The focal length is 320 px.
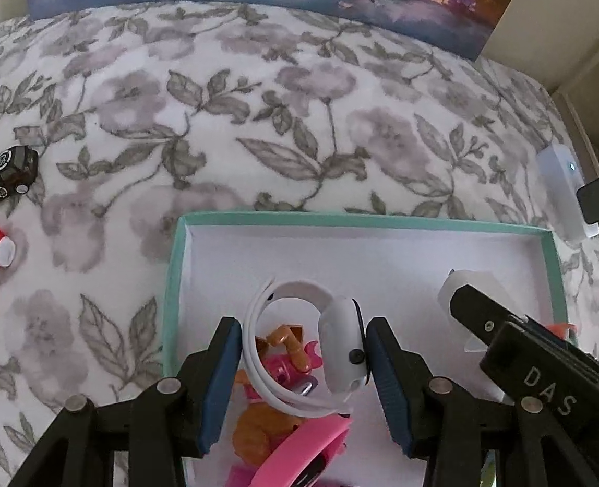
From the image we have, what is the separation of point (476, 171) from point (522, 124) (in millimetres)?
149

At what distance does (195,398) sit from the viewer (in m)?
0.072

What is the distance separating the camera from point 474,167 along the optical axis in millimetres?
256

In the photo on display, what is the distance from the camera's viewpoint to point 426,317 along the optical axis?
199 millimetres

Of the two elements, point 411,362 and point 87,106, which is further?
point 87,106

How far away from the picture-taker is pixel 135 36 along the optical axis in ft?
0.768

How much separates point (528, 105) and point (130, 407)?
505mm

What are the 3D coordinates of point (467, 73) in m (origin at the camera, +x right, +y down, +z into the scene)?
(0.204, -0.207, 0.310)

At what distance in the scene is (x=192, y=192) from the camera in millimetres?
197

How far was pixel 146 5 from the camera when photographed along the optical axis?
9.95 inches

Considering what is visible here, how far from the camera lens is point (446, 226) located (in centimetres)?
19.9

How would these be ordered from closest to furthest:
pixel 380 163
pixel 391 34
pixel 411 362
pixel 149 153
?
pixel 411 362
pixel 149 153
pixel 380 163
pixel 391 34

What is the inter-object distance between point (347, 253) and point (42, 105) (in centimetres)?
28.7

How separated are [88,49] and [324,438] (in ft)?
1.200

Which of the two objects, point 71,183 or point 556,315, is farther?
point 556,315

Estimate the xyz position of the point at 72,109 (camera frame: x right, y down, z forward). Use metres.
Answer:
(-0.187, -0.110, 0.198)

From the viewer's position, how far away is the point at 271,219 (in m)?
0.176

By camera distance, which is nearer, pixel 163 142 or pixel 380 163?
pixel 163 142

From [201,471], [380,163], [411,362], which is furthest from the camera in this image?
[380,163]

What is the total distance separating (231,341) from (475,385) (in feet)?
0.613

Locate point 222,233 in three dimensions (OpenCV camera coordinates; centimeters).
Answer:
(-4.5, -0.6, 18.4)

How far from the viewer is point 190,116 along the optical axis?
214 millimetres

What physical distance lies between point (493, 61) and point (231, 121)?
1.285 ft
